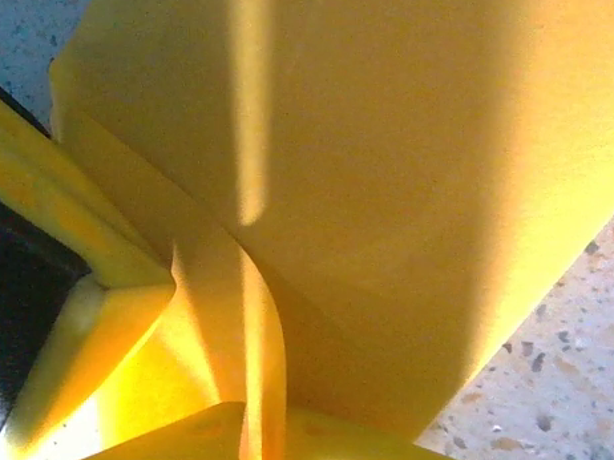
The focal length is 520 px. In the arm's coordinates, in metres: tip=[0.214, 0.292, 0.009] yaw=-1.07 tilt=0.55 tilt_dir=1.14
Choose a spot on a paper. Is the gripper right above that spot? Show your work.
Paper: at (386, 137)
Spot straight below the gripper: (260, 428)
Gap right in the picture ≈ 0.022 m
Gap up in the picture ≈ 0.051 m
Picture right, in the arm's axes = (cos(yaw), sin(yaw)) = (cos(-1.07), sin(-1.07)) = (0.480, -0.877)
Picture up, in the arm's axes = (-sin(yaw), cos(yaw)) = (0.877, 0.480)
Move = gap right · picture right + gap up · picture up = 0.022 · (0.480, -0.877) + 0.051 · (0.877, 0.480) = (0.055, 0.005) m
Goal = tip + move = (0.214, 0.292) + (0.055, 0.005) = (0.269, 0.297) m
Length of the move = √(0.055² + 0.005²) = 0.055 m
Lined up (within 0.02 m)? 0.055 ≥ 0.02, so no
